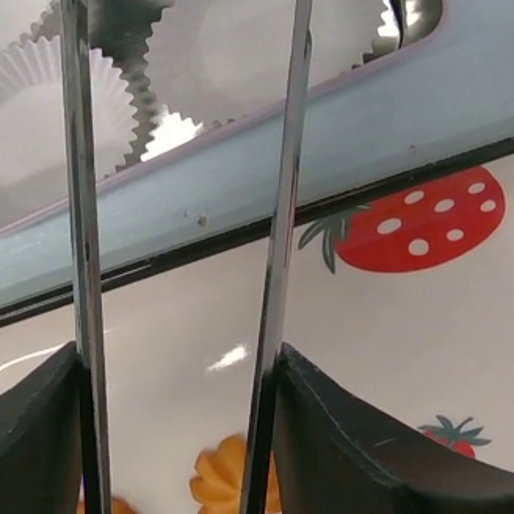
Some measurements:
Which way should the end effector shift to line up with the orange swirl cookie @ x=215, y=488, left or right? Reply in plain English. The orange swirl cookie @ x=215, y=488? right.
